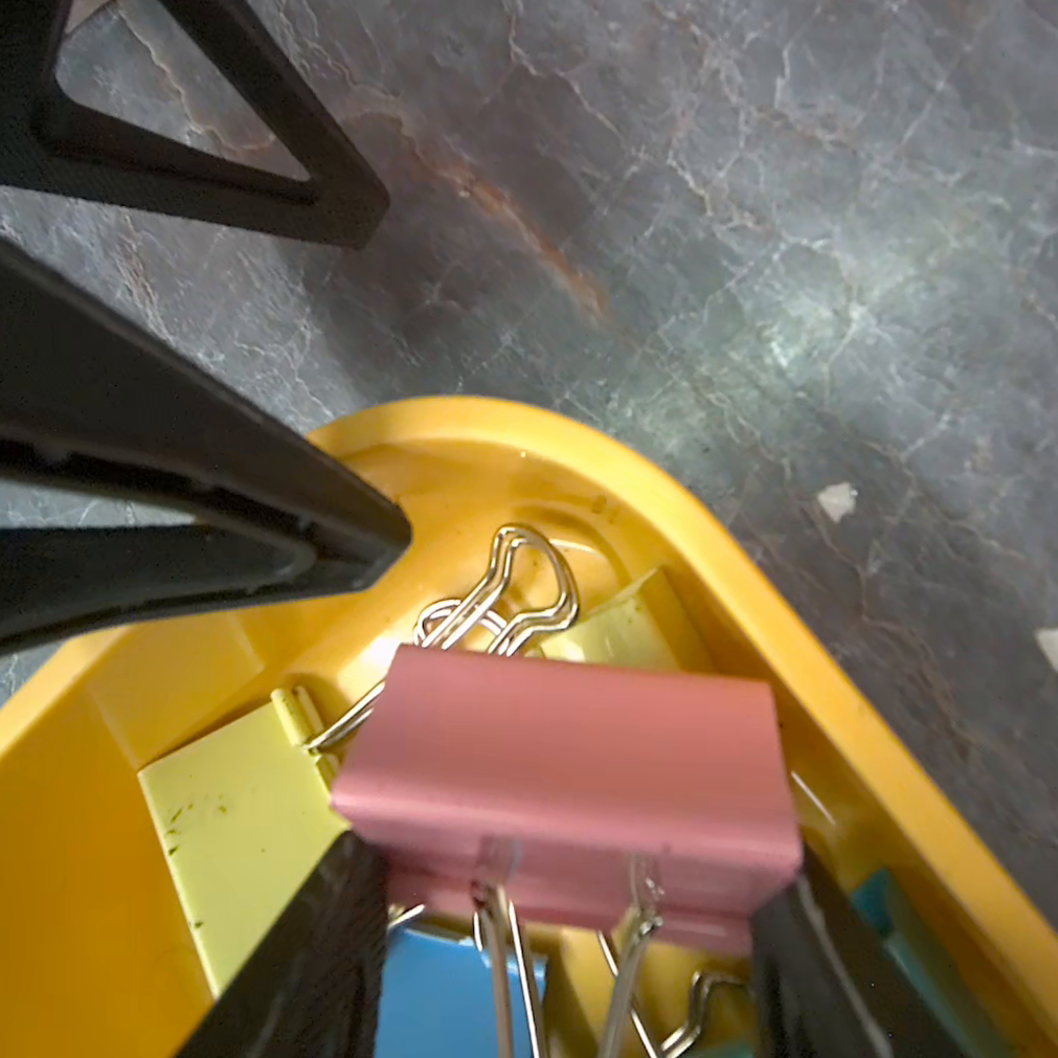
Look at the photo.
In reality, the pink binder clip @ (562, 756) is 3.2cm wide.
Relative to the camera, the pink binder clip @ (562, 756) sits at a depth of 8.2cm.
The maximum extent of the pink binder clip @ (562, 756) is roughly 5.2cm.
